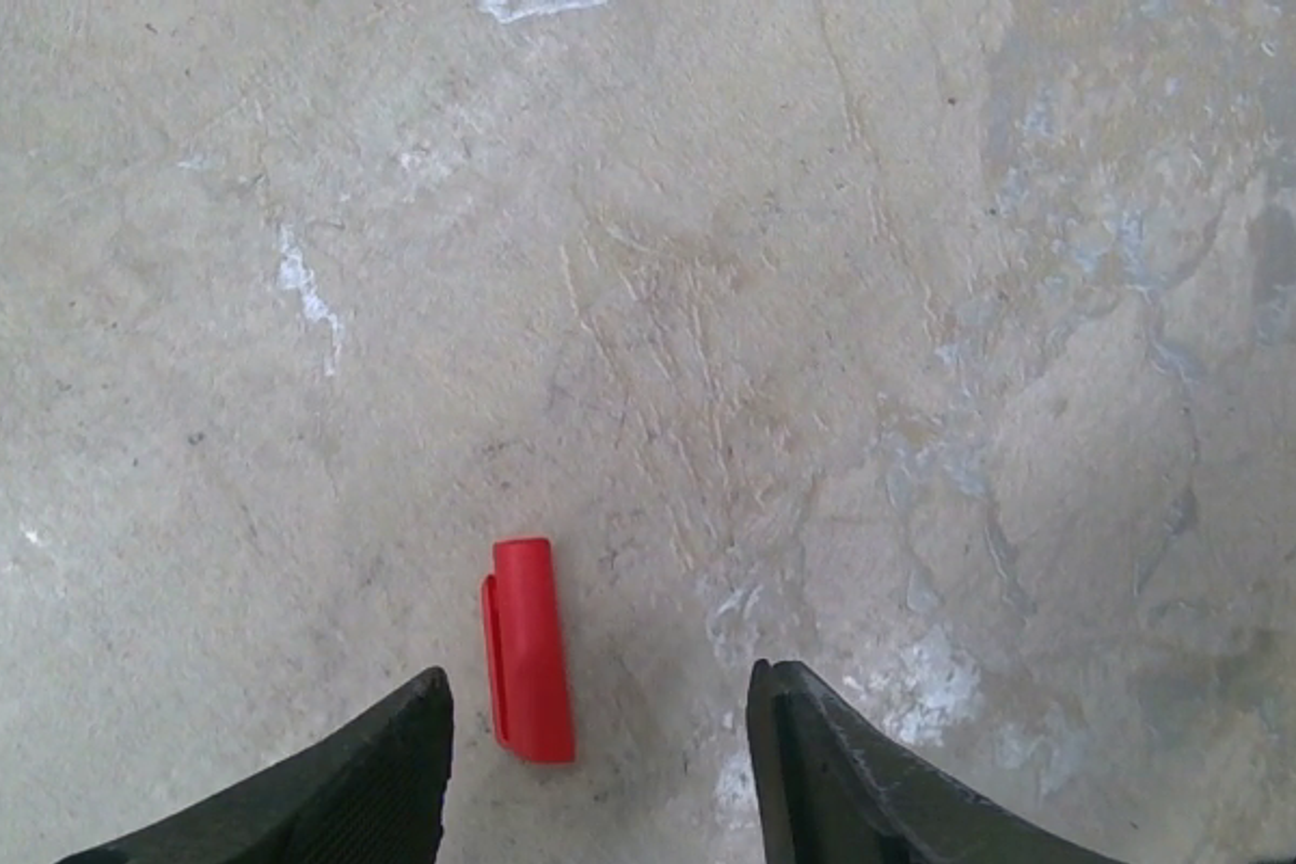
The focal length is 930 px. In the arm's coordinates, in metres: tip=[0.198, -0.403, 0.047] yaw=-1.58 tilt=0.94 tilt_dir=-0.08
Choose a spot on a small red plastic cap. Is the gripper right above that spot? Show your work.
Small red plastic cap: pixel (534, 729)
Spot straight below the gripper: (606, 666)
Error right in the image ≈ -0.014 m
Error up in the image ≈ -0.011 m
Image right, in the arm's axes = (cos(yaw), sin(yaw)) = (cos(-1.58), sin(-1.58)) = (-0.009, -1.000)
Image up, in the arm's axes = (-sin(yaw), cos(yaw)) = (1.000, -0.009)
Move = error right × image right + error up × image up = -0.014 × (-0.009, -1.000) + (-0.011) × (1.000, -0.009) = (-0.011, 0.014) m
New position = tip + move = (0.198, -0.403) + (-0.011, 0.014) = (0.187, -0.389) m
Length of the move = √((-0.011)² + 0.014²) = 0.018 m
Lined up (within 0.02 m)? 0.018 < 0.02, so yes
